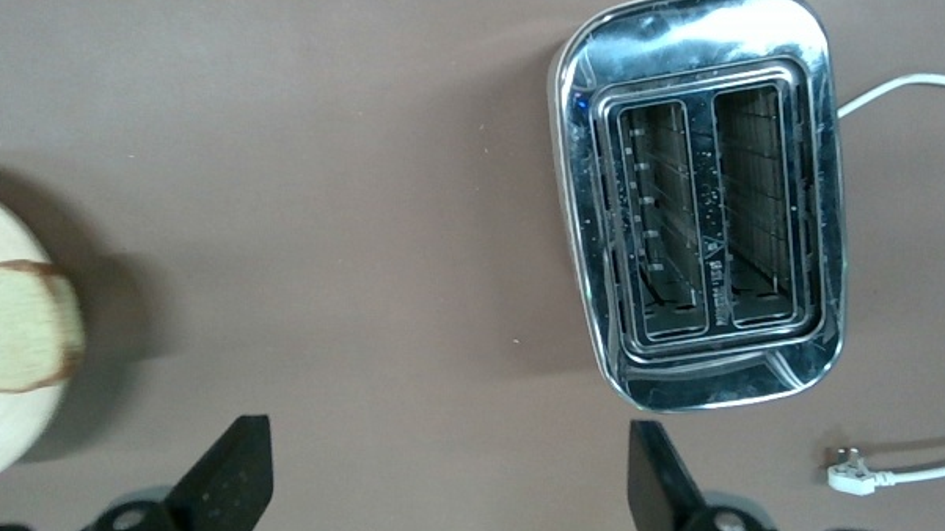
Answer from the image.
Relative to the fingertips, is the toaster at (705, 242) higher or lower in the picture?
Higher.

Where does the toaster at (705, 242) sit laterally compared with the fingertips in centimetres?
Right: 13.5 cm.

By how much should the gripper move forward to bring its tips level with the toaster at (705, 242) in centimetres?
19.3 cm.

